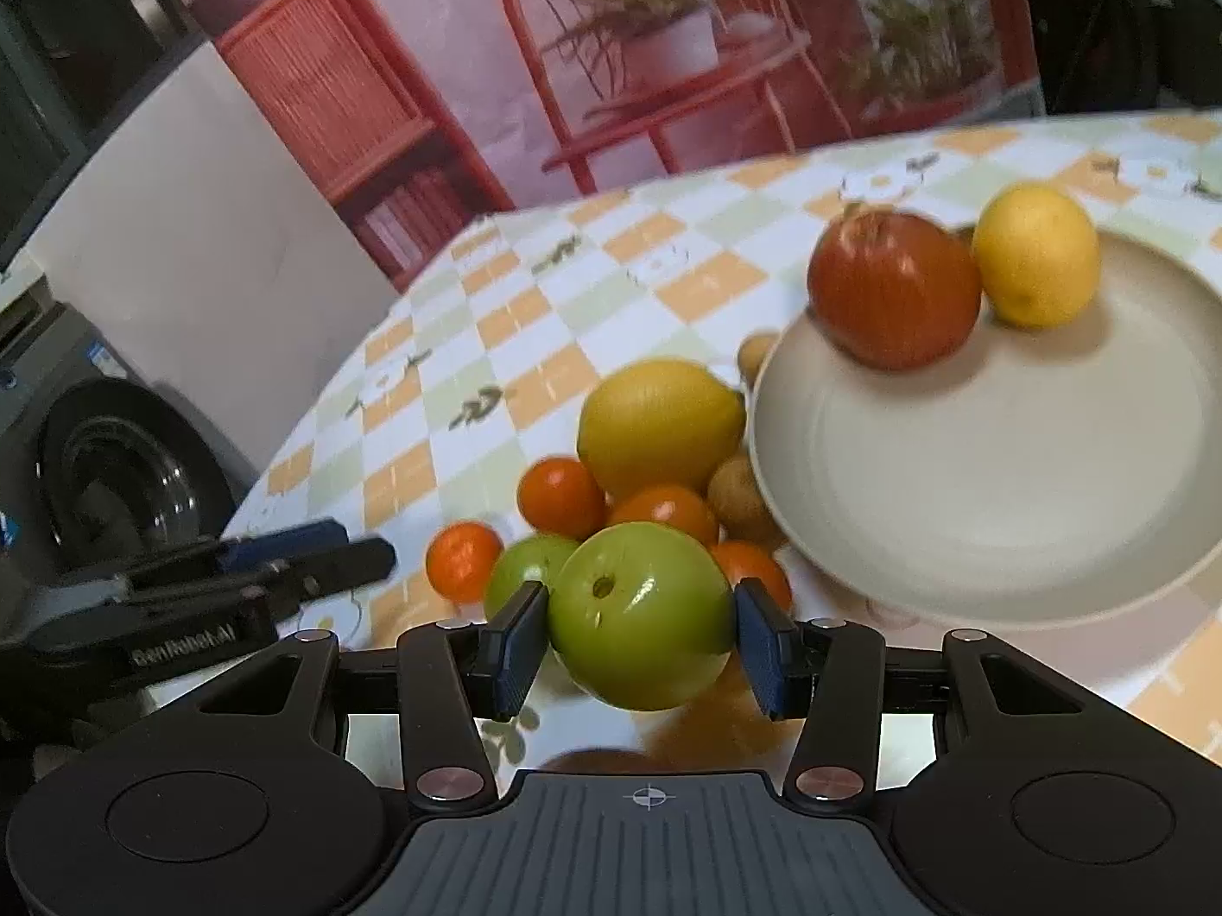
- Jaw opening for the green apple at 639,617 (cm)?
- 3.7 centimetres
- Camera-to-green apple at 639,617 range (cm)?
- 12.1 centimetres
